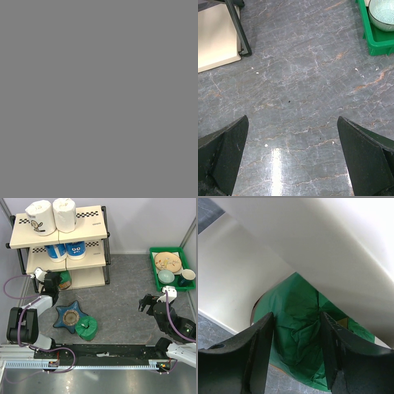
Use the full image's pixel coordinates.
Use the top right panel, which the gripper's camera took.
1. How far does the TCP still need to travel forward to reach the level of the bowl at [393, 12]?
Ignoring sideways offset, the bowl at [393, 12] is ahead of the fingertips along the gripper's pointing direction by 321 mm.
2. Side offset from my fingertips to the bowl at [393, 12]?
The left/right displacement of the bowl at [393, 12] relative to the tool tip is 242 mm to the right.
